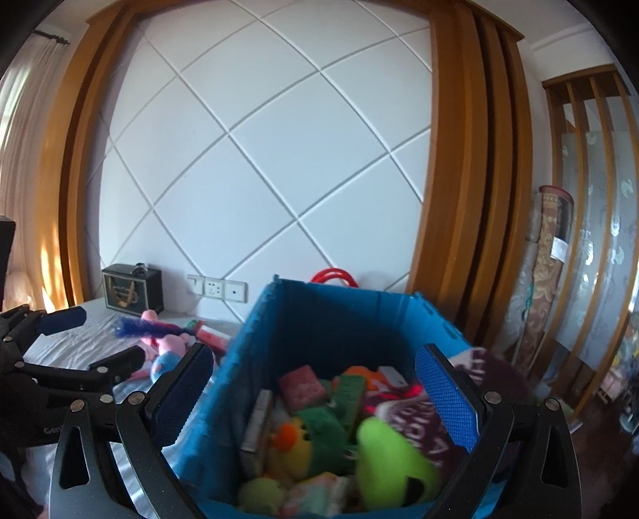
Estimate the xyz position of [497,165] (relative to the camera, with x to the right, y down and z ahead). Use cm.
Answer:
(66.0, -38.9, 64.4)

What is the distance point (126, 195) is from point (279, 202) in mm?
680

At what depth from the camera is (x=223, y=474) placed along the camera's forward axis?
17.1cm

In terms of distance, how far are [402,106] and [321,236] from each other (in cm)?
59.7

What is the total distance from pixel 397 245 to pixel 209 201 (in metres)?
0.708

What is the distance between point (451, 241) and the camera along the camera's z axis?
29.73 inches

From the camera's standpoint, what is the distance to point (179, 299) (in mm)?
901

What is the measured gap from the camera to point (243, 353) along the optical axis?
29.7 centimetres

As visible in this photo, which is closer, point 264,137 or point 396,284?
point 264,137

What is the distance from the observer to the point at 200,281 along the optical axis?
881 millimetres

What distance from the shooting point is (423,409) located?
205 millimetres

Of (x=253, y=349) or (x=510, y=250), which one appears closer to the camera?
(x=253, y=349)

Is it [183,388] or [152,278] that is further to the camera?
[152,278]

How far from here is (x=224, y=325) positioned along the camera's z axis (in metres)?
0.899

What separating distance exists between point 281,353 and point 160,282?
629mm

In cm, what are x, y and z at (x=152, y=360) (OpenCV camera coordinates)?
(-49.6, 26.8, 60.0)

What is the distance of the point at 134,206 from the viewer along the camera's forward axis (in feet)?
2.589
